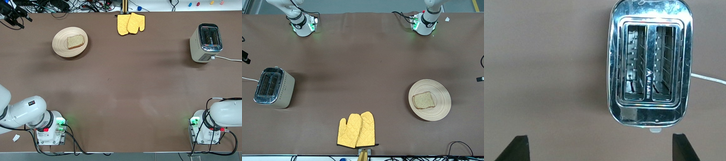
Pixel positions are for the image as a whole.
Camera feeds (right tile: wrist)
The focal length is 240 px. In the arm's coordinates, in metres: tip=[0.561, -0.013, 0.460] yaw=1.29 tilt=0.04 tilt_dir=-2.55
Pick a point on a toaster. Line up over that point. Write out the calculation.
Toaster: at (649, 62)
Where the gripper would land: (615, 68)
Offset right in the picture ≈ 0.065 m
Offset up in the picture ≈ 0.008 m
Picture right, in the arm's axes = (cos(yaw), sin(yaw)) = (cos(1.29), sin(1.29)) = (0.277, 0.961)
Picture up, in the arm's axes = (-sin(yaw), cos(yaw)) = (-0.961, 0.277)
Move = offset right × picture right + offset up × picture up = 0.065 × (0.277, 0.961) + 0.008 × (-0.961, 0.277) = (0.010, 0.065) m
New position = tip + move = (0.561, -0.013) + (0.010, 0.065) = (0.571, 0.052) m
Length of the move = √(0.010² + 0.065²) = 0.066 m
Lined up before the move (within 0.02 m)? 0.066 ≥ 0.02, so no
